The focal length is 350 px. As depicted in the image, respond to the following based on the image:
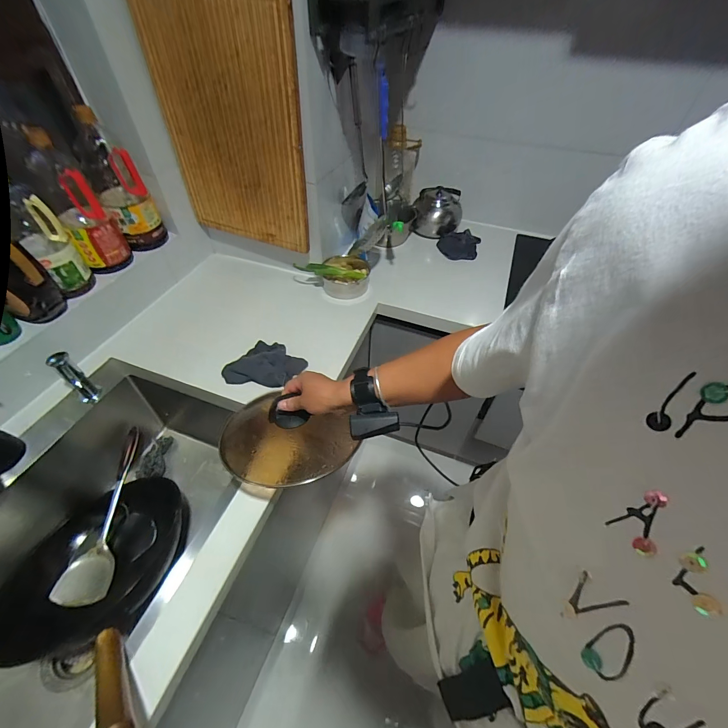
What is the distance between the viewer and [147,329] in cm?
89.9

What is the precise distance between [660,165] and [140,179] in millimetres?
947

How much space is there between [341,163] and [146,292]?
0.637 meters

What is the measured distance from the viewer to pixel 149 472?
0.810 meters

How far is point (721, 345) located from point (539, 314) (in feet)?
0.263

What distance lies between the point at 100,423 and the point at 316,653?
99.7 cm

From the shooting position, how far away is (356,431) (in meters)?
0.487

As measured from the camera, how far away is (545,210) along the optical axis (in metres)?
1.213

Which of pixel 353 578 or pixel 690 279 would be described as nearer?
pixel 690 279

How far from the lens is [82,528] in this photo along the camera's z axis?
686 millimetres

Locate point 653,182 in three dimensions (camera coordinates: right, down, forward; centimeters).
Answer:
(12.2, -7.6, 14.7)

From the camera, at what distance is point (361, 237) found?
1023 millimetres

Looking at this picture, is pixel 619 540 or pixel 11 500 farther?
pixel 11 500

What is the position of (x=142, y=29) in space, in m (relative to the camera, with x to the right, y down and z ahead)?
(-0.417, -0.628, 0.657)

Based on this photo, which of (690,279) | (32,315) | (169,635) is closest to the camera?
(690,279)

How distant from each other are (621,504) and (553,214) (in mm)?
1328

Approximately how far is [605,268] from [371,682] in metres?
1.442

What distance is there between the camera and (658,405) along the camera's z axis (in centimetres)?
14.8

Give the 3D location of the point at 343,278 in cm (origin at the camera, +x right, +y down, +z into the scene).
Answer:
(-5.7, -24.0, 97.7)

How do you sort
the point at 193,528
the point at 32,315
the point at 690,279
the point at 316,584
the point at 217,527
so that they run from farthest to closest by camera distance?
1. the point at 316,584
2. the point at 193,528
3. the point at 32,315
4. the point at 217,527
5. the point at 690,279

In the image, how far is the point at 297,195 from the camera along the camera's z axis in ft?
2.635

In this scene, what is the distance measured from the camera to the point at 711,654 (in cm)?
14.1
